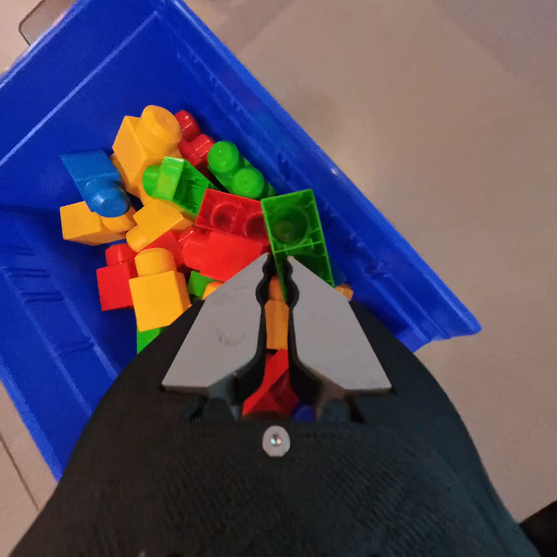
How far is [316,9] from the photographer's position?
226mm

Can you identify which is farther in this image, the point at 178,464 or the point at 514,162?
the point at 514,162

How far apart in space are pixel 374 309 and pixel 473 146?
0.168m

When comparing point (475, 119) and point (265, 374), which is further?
point (475, 119)

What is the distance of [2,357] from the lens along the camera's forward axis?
136 mm

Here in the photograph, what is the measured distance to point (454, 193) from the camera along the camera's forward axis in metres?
0.201

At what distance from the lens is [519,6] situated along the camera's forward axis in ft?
0.658

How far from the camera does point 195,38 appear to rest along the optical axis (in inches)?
5.38

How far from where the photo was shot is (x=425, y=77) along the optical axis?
209 millimetres

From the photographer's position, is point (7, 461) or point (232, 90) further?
point (7, 461)

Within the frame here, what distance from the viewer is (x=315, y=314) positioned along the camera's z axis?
0.088 meters

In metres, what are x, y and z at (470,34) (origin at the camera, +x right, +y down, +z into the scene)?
(0.169, -0.214, 0.205)

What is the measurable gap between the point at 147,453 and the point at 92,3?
0.242 m

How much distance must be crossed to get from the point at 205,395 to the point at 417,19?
339 mm

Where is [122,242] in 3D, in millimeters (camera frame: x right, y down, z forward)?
(-161, -38, 242)

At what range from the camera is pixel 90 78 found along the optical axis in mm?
168

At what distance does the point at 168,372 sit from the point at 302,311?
4.9 centimetres
